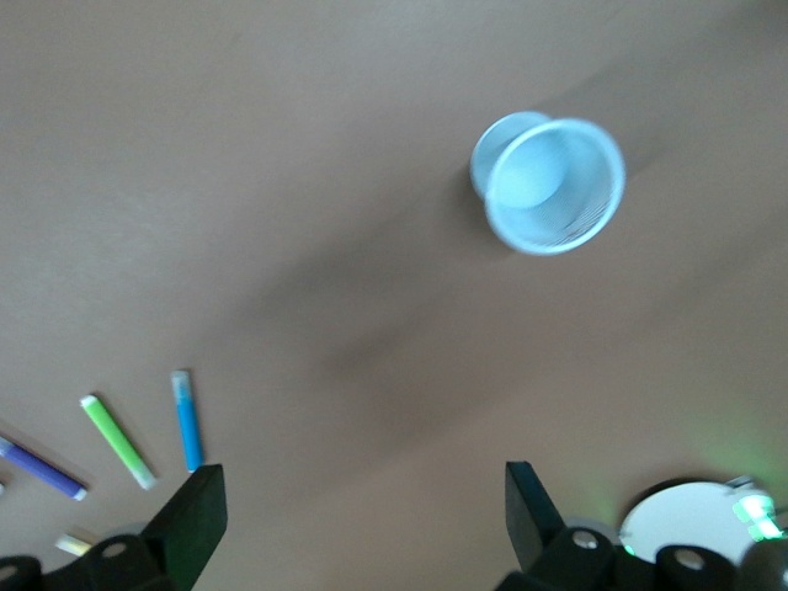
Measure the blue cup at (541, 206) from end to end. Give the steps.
Real size ≈ 9.0 cm
Edges: (533, 254), (556, 119)
Apparent size = √((556 − 533)² + (254 − 119)²) = 137 px
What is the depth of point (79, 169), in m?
0.41
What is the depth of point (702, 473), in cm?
55.0
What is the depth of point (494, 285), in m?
0.45
